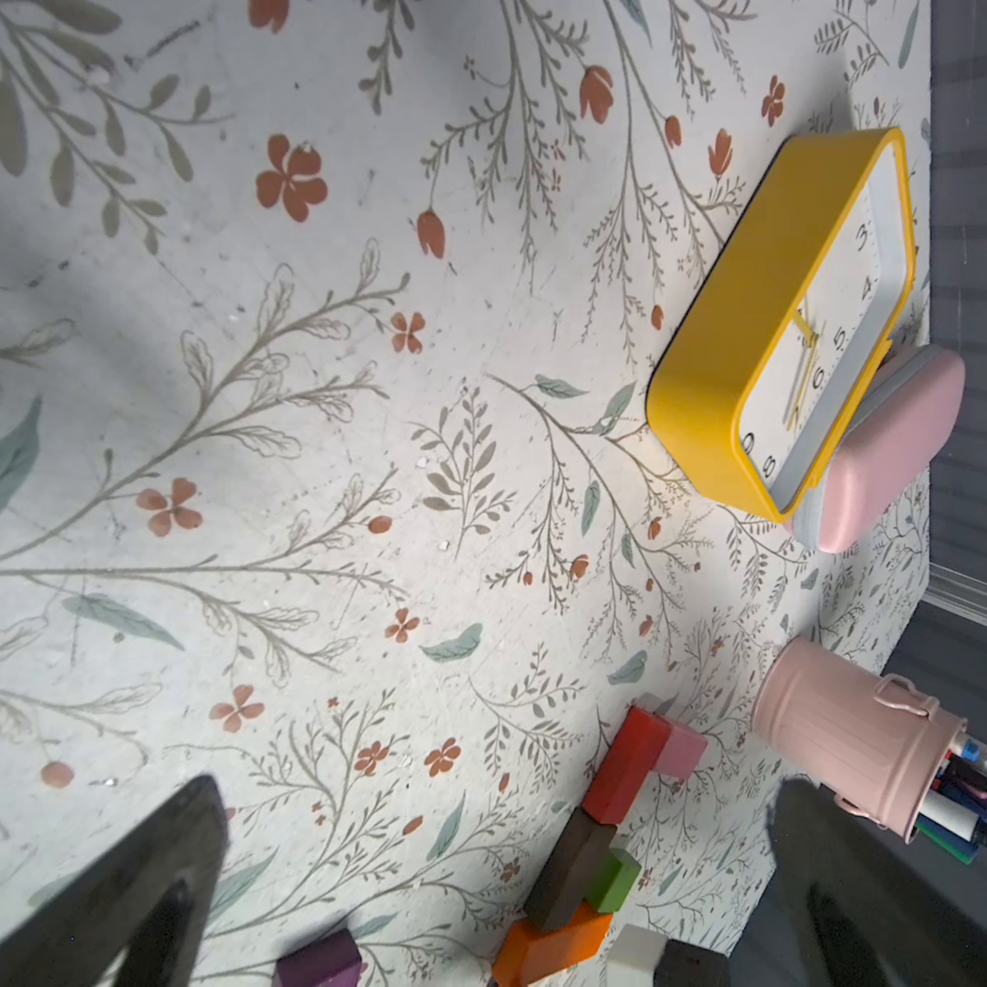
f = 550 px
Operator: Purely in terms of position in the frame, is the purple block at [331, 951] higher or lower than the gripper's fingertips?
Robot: The purple block at [331, 951] is lower in the frame.
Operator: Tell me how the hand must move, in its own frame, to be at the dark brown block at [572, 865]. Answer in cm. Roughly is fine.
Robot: In the end effector's own frame, reaching the dark brown block at [572, 865] takes a move of 4 centimeters right, 21 centimeters down and 12 centimeters forward.
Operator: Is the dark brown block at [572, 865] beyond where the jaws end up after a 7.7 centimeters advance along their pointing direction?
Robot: Yes.
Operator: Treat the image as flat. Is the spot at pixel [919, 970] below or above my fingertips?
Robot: In the image, the spot at pixel [919, 970] is below the fingertips.
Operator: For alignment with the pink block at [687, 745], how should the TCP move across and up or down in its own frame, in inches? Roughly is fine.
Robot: To center the pink block at [687, 745] on the tool axis, the gripper moves 4 inches right and 8 inches down.
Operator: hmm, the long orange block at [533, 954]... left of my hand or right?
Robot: My answer: right.
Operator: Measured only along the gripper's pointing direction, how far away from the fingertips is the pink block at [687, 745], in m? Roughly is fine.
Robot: About 0.18 meters.
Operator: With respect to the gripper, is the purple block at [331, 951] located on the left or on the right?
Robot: From what I can see, left.
